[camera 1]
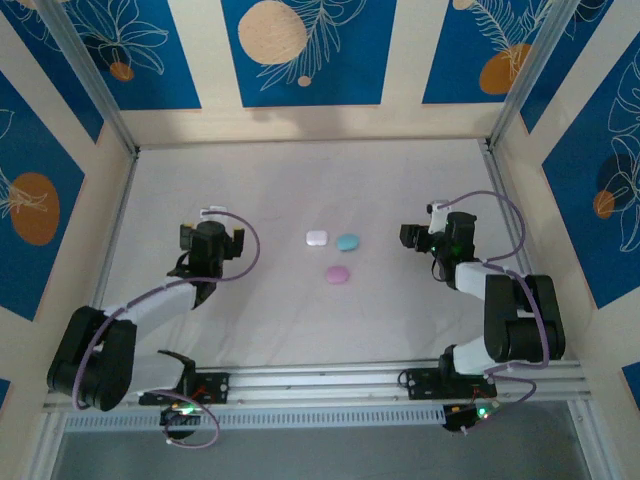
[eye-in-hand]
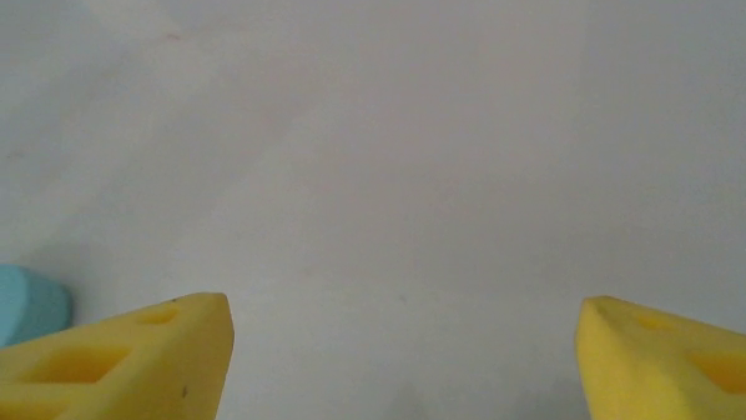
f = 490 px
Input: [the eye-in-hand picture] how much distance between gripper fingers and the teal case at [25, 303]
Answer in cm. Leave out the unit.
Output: 16.2
